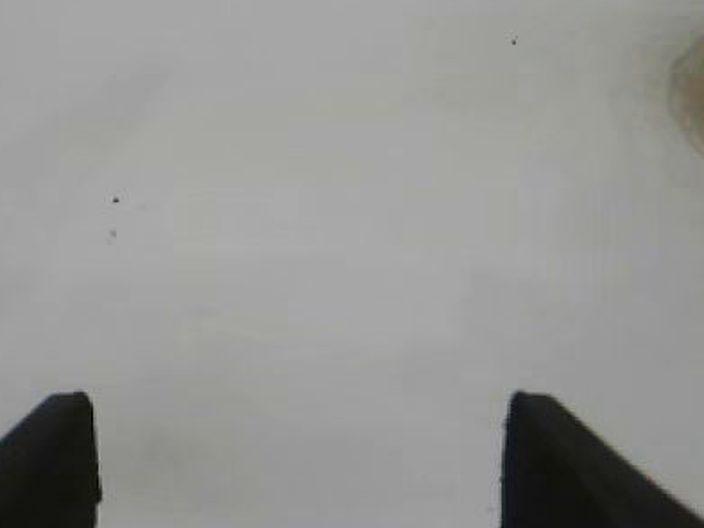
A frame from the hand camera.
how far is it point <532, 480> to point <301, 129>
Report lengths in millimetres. 346 millimetres or so.
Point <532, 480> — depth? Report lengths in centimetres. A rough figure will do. It's 11 centimetres away.
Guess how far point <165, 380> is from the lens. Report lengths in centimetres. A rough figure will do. Somewhere near 36 centimetres.
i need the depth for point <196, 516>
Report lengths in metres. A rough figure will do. It's 0.33 metres away.
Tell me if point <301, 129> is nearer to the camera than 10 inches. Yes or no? no
